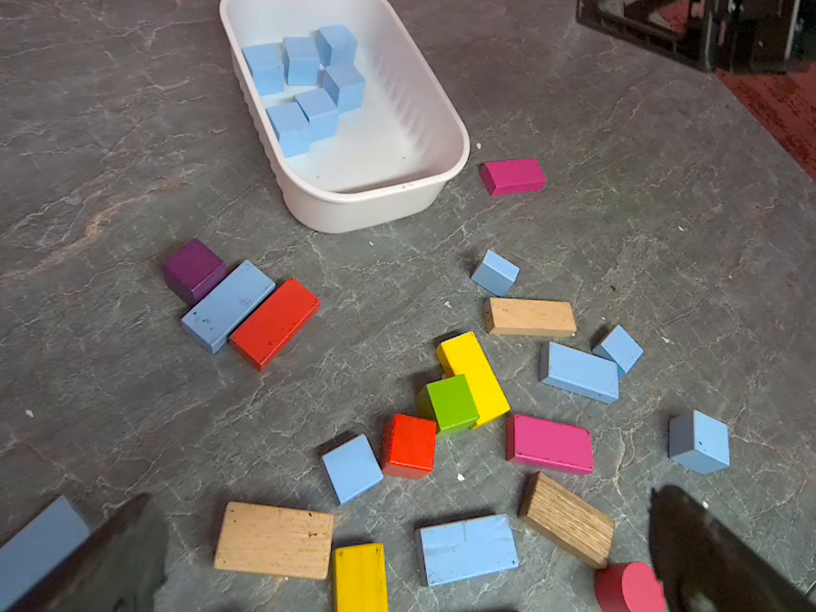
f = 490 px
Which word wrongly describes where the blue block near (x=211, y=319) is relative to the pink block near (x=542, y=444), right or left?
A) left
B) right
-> B) right
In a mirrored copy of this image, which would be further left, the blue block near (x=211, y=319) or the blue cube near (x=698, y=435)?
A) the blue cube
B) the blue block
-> A) the blue cube
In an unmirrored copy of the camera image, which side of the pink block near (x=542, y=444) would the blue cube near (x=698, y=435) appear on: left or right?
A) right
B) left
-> A) right
